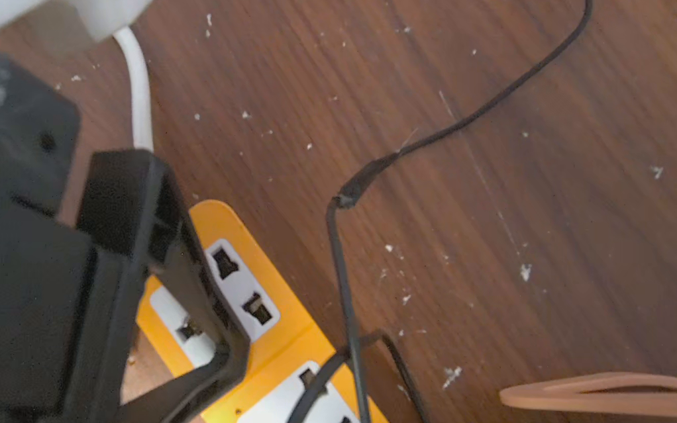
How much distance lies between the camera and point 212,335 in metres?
0.122

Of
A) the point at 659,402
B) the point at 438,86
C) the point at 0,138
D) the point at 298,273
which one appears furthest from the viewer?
the point at 438,86

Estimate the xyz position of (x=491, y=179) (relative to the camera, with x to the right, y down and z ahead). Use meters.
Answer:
(0.059, -0.010, 0.201)

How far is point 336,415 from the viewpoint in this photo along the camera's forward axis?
0.140m

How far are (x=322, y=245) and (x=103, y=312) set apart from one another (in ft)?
0.399

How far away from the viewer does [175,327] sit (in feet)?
0.453

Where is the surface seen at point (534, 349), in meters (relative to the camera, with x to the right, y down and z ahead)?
(0.075, 0.052, 0.189)

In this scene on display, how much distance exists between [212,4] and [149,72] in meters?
0.039

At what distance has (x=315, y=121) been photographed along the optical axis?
19.5cm

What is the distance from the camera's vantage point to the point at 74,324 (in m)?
0.062

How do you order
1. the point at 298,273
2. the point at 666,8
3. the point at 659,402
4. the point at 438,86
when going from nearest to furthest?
the point at 659,402, the point at 298,273, the point at 438,86, the point at 666,8

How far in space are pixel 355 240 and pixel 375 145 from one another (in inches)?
1.50

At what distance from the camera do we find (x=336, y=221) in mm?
187

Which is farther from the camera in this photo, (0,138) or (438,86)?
(438,86)

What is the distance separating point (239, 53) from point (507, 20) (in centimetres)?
11.2

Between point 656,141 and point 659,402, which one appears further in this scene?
point 656,141

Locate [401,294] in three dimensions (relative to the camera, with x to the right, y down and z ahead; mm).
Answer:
(24, 32, 185)

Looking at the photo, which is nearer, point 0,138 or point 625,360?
point 0,138

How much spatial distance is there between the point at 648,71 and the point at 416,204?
0.109 m

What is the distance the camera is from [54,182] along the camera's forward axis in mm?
62

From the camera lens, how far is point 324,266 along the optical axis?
0.182m

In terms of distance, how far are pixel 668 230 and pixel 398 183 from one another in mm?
107

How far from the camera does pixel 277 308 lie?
0.145 metres
